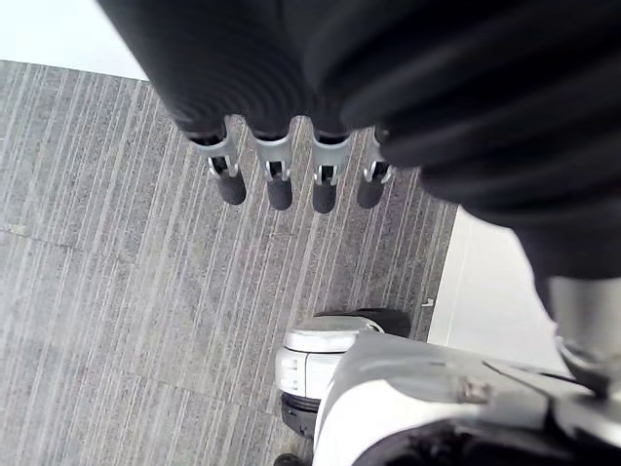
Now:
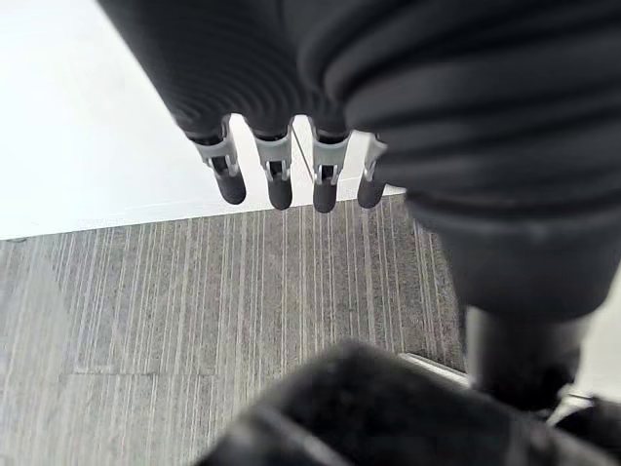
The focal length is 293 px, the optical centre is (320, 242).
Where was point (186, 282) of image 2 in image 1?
[121, 155]
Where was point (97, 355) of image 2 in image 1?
[8, 211]
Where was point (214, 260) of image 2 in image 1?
[158, 139]
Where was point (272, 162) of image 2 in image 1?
on the gripper
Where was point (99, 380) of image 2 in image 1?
[8, 239]
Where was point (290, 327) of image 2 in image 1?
[225, 235]
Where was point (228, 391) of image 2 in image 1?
[146, 283]
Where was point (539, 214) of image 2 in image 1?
on the gripper
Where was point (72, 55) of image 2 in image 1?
out of view
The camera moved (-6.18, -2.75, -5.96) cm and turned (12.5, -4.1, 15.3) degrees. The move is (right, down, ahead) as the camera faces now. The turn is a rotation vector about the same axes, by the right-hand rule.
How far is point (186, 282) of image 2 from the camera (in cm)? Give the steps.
Same point in image 1: (121, 155)
Lens distortion: small
With the camera's turn undone = (121, 155) rotated by (-12.5, 4.1, -15.3) degrees = (147, 272)
Disparity in x = 147 - 186 = -39 px
Pixels from centre = 147 - 320 = -173 px
Depth = (focal length * move right - pixels from centre * move ahead) / disparity = (293 * (-6.18) - (-173) * (-5.96)) / (-39) = (-1810.74 - 1031.08) / (-39) = -2841.82 / (-39) = 72.9 cm
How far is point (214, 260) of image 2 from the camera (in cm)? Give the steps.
Same point in image 1: (158, 139)
Lens distortion: small
With the camera's turn undone = (158, 139) rotated by (-12.5, 4.1, -15.3) degrees = (178, 248)
Disparity in x = 178 - 214 = -36 px
Pixels from centre = 178 - 320 = -142 px
Depth = (focal length * move right - pixels from centre * move ahead) / disparity = (293 * (-6.18) - (-142) * (-5.96)) / (-36) = (-1810.74 - 846.32) / (-36) = -2657.06 / (-36) = 73.8 cm
